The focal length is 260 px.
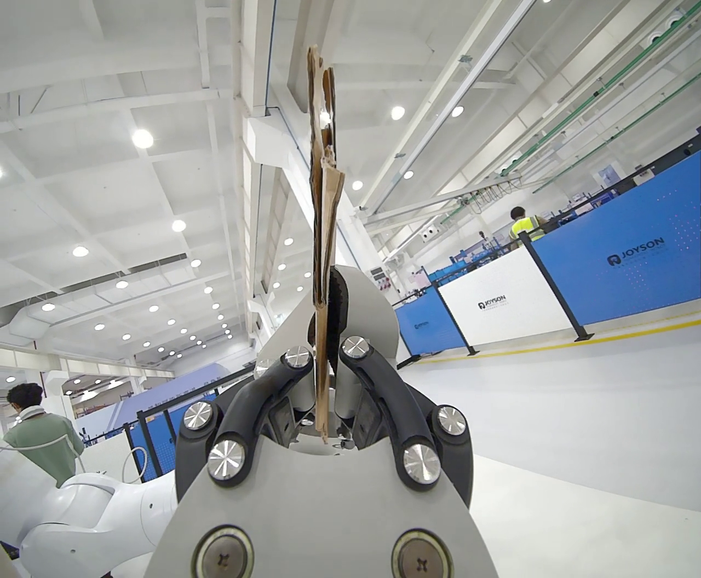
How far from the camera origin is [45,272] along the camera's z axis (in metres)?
4.329

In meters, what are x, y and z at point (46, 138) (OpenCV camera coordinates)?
(-3.313, -1.698, 2.926)

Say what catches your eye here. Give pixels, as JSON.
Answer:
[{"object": "carton", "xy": [323, 231]}]

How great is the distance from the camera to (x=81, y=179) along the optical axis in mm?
3505

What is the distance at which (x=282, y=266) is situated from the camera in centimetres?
656.6

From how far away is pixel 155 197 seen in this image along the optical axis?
4.233 meters

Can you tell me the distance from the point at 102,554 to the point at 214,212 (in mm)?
5356

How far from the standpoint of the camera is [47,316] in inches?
193.92

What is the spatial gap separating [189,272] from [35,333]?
110.25 inches

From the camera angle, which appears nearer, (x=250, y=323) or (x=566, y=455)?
(x=566, y=455)

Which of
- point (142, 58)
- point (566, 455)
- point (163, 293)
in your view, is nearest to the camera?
point (566, 455)

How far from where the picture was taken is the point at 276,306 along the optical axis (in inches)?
262.14

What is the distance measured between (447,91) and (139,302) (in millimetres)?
7076

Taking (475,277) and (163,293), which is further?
(163,293)

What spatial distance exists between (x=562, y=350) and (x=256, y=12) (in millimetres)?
4243

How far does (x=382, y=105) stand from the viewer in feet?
13.703

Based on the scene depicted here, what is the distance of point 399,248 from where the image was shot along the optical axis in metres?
5.970

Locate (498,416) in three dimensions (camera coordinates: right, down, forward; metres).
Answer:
(1.208, 0.966, 1.830)
